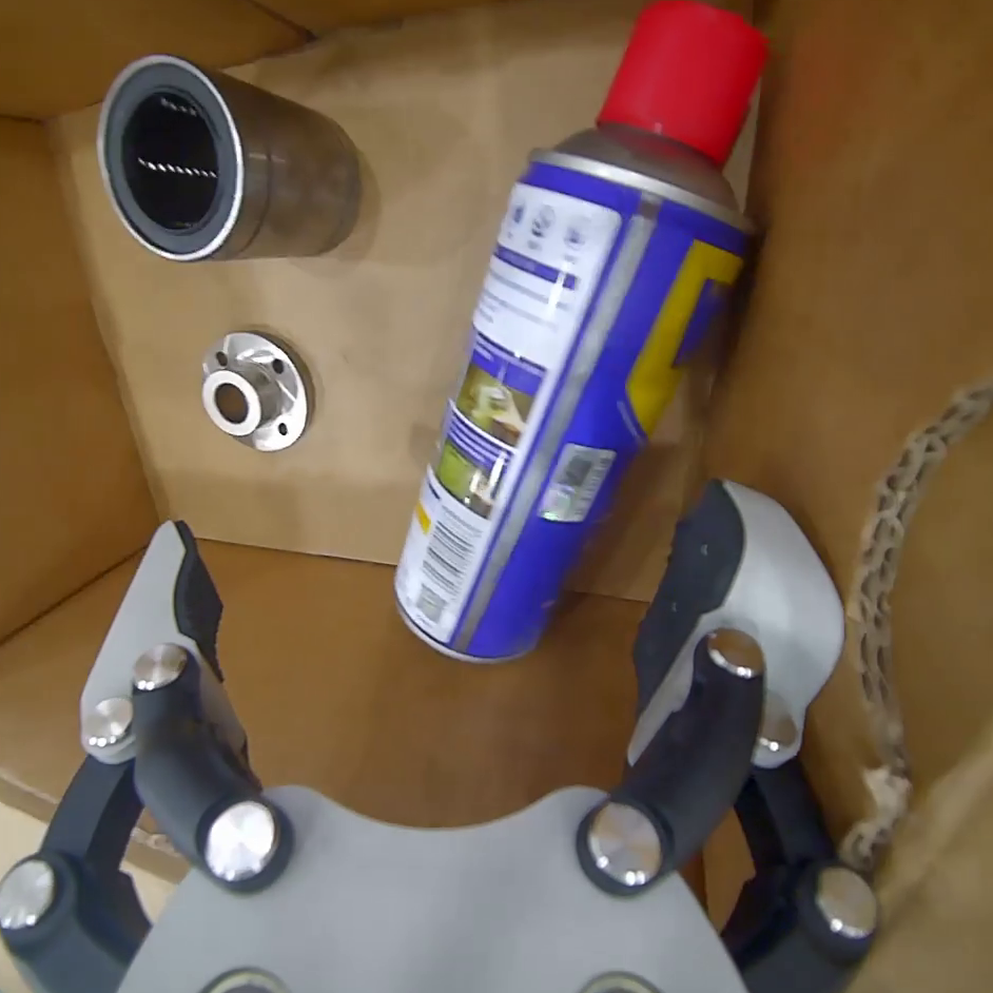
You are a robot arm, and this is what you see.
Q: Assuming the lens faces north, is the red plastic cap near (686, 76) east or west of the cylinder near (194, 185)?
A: East.
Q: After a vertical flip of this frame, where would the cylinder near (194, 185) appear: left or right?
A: Left.
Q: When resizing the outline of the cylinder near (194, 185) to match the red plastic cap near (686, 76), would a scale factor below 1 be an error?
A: No.
